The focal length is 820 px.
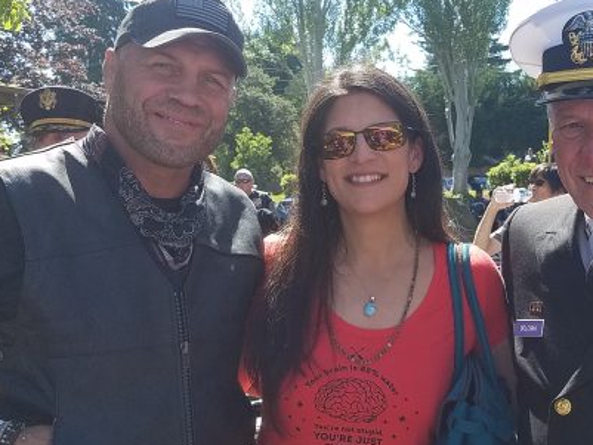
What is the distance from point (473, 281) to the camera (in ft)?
7.51

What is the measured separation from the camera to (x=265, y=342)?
2186 millimetres

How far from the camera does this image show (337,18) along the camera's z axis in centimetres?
2401

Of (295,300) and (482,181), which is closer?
(295,300)

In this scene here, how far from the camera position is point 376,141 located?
2349mm

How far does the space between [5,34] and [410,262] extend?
2394cm

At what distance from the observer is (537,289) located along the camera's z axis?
2.04 meters

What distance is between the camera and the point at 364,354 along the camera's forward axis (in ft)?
7.20

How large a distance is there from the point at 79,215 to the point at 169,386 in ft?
1.49

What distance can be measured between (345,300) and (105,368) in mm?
700

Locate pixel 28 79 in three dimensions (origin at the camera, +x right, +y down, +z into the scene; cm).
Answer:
(-713, -387, 2259)

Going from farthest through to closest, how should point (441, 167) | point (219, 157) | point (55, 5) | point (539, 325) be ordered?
point (219, 157), point (55, 5), point (441, 167), point (539, 325)

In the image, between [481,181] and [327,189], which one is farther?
[481,181]

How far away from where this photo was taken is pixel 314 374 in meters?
2.18

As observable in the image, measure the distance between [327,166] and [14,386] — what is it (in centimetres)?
102

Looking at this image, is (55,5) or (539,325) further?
(55,5)

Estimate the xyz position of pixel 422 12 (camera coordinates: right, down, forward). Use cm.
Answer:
(378, -633, 2423)

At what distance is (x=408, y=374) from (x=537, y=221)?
558 millimetres

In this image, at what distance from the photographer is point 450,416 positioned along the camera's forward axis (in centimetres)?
204

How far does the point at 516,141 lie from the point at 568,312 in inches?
2022

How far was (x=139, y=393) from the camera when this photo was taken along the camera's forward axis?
1929 millimetres

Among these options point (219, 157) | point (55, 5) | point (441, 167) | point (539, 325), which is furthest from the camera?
point (219, 157)

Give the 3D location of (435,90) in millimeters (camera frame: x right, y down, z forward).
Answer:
(7286, -6901, 42329)
